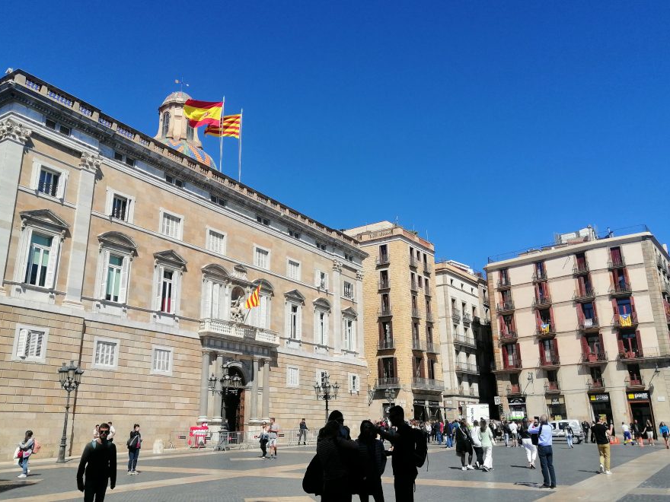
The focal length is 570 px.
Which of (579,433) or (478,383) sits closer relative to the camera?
(579,433)

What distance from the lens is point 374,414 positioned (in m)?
54.6

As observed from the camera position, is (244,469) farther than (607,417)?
No

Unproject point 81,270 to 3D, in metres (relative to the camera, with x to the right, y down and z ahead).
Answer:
(-12.12, 0.93, 27.53)

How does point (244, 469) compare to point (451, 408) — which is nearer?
point (244, 469)

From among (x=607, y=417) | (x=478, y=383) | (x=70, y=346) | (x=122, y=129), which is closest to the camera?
(x=70, y=346)

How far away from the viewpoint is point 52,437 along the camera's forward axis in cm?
2483

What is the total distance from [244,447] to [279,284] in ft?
39.0

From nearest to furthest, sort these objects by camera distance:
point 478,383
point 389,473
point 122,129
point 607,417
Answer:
1. point 389,473
2. point 122,129
3. point 607,417
4. point 478,383

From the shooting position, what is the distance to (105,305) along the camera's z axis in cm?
2852

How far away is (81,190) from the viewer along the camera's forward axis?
28380 mm

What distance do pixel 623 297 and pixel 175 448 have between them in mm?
43108

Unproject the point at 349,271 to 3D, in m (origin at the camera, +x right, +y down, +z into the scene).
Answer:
(1.27, 1.72, 48.55)

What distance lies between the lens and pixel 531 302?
192 ft

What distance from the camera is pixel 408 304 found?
2198 inches

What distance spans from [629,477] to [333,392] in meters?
27.5

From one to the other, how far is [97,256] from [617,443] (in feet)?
119

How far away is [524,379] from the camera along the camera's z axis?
57.0 m

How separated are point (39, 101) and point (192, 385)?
16.5 meters

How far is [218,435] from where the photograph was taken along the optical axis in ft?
103

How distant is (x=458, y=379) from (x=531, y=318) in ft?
33.0

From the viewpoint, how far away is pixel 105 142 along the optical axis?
30.3 m

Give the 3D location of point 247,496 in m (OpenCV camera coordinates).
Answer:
(-1.92, 5.42, 12.62)
